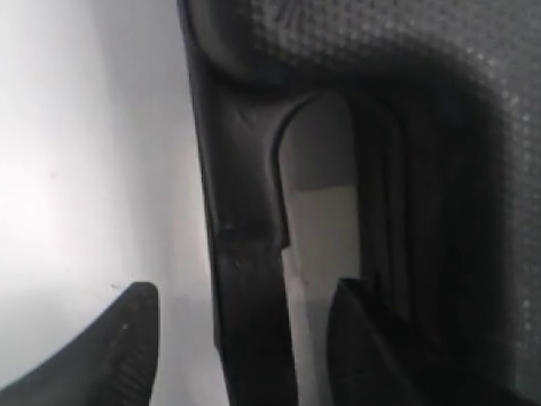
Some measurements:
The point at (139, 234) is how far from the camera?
I'd estimate 14.5 centimetres.

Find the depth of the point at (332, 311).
It's roughly 12.3 centimetres from the lens.

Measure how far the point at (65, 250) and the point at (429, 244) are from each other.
8.8 centimetres

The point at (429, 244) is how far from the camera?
The camera is 11.1 centimetres from the point at (429, 244).

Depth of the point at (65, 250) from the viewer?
Looks like 14.2 centimetres.

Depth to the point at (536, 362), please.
It's 10.4 centimetres away.

